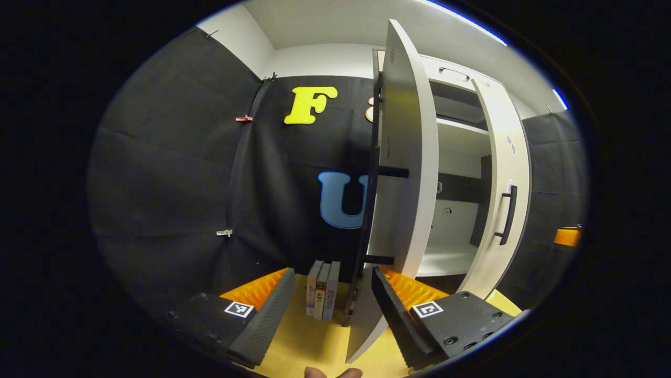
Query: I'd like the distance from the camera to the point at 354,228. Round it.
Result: 80 centimeters
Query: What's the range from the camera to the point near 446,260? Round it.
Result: 41 centimeters
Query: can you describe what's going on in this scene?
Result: a gripper with orange and black fingers is reaching toward a white cabinet with open doors. black cloth hangs behind it with big colourful letters on it, and a few slim boxes stand on a light yellowish surface below.
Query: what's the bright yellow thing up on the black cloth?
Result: a letter f
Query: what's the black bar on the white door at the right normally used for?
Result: pulling the door open
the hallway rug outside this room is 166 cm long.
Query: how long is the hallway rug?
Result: the hallway rug is 166 cm long.
